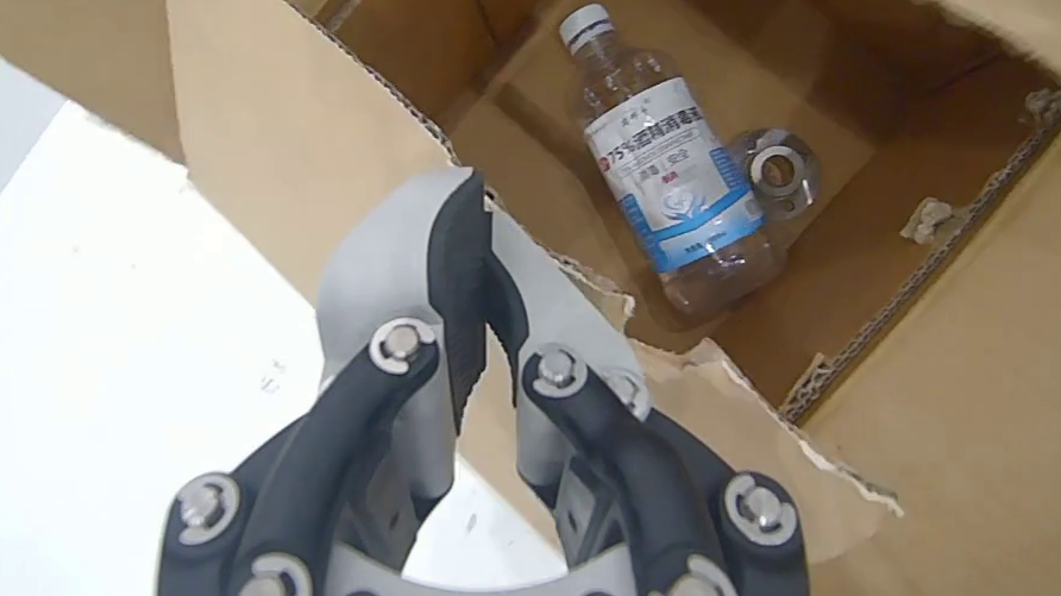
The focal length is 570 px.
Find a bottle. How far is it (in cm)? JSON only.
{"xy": [695, 215], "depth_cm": 28.7}
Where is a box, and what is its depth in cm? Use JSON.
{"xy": [1012, 430], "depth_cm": 15.9}
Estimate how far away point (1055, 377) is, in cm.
15.8
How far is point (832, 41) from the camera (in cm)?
34.0
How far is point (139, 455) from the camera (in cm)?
40.3
